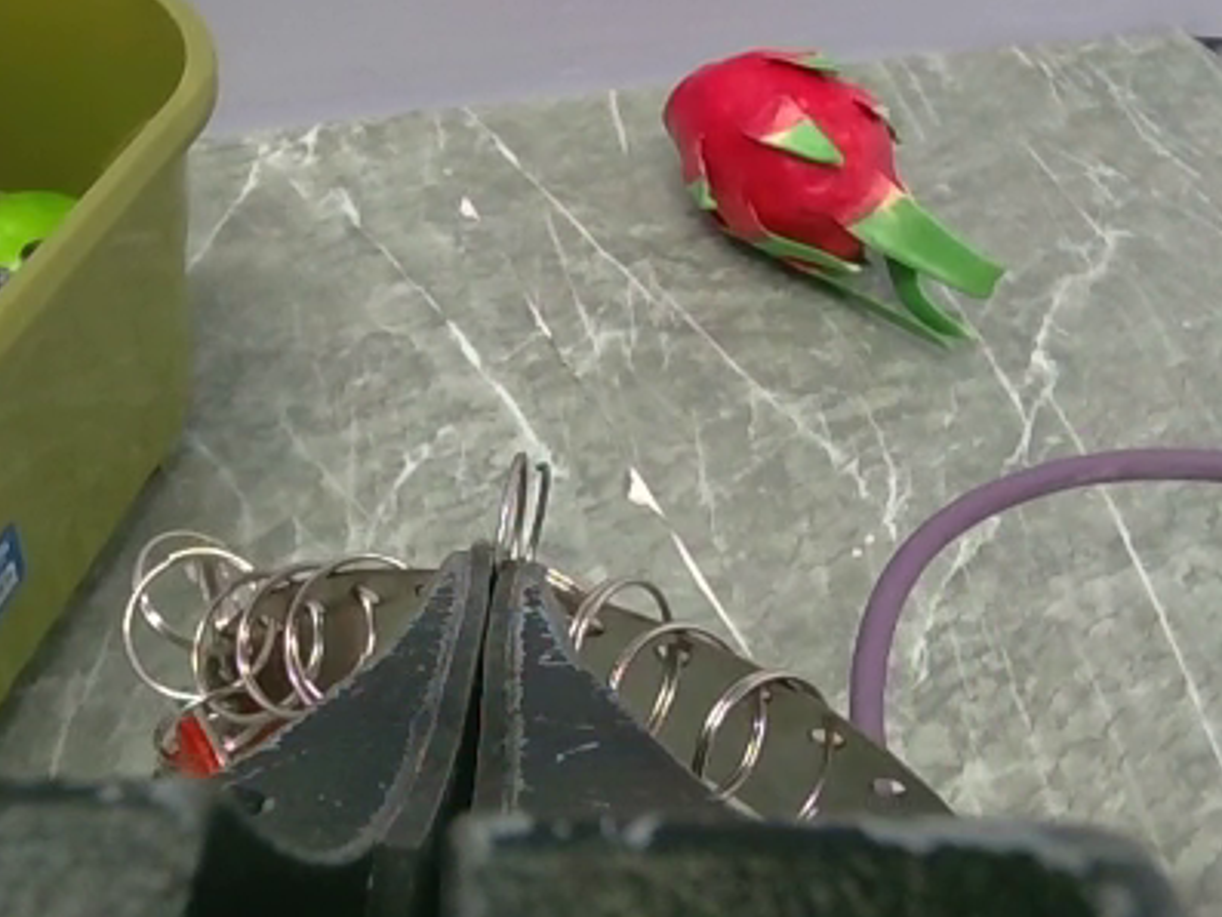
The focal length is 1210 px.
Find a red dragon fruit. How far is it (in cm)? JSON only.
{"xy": [786, 143], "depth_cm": 55.2}
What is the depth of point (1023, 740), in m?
0.44
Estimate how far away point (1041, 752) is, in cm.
43.6
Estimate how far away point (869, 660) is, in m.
0.45
